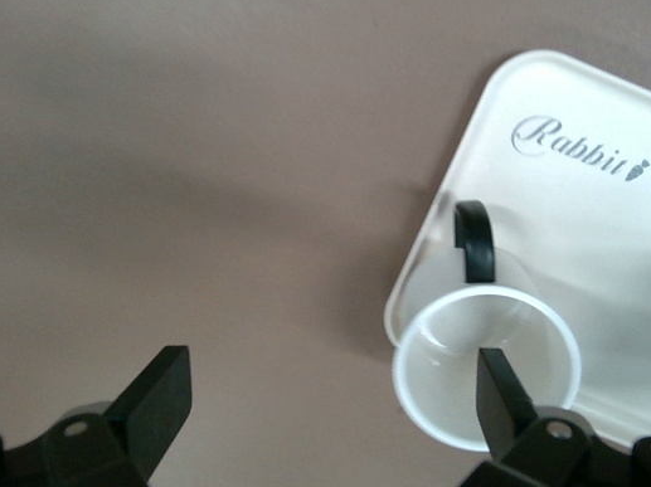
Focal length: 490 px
So if I just push forward from here, do I pass within 5.1 centimetres of the cup at (448, 366)? no
Along the tool's pointing axis, how far past the tip is the cup at (448, 366)? Answer in cm. 16.0 centimetres
